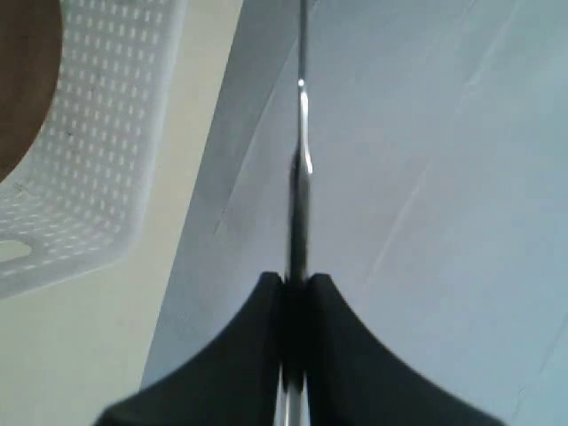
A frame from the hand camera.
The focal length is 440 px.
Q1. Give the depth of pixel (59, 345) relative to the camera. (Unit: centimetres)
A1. Around 36.1 centimetres.

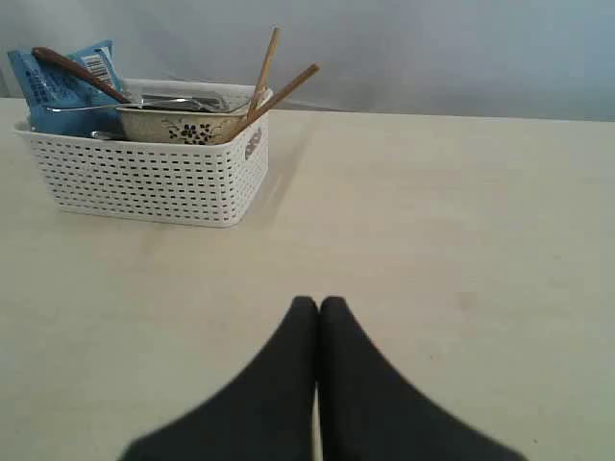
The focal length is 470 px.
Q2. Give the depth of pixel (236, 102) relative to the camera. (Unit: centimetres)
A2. Around 52.0 centimetres.

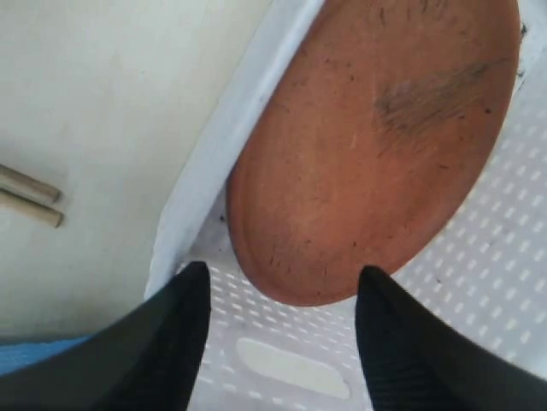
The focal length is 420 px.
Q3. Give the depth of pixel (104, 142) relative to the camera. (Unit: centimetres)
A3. Around 17.8 centimetres.

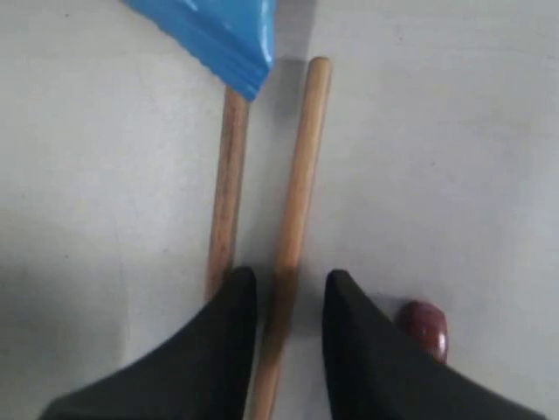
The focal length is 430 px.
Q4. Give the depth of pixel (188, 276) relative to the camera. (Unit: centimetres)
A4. Around 12.7 centimetres.

